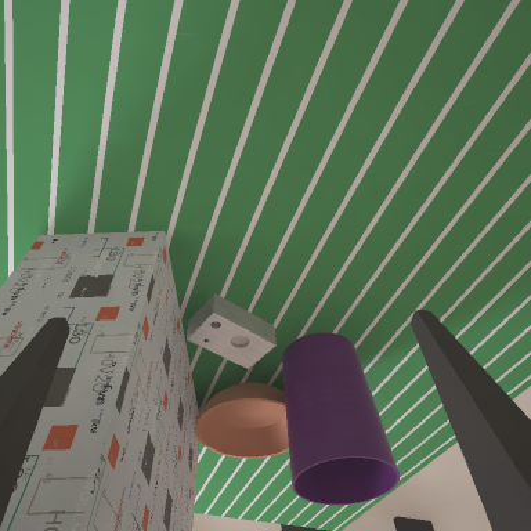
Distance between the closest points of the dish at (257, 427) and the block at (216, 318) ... 32 mm
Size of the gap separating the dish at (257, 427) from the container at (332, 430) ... 6 mm
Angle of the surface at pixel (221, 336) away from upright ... 90°
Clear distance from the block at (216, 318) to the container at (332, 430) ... 26 mm
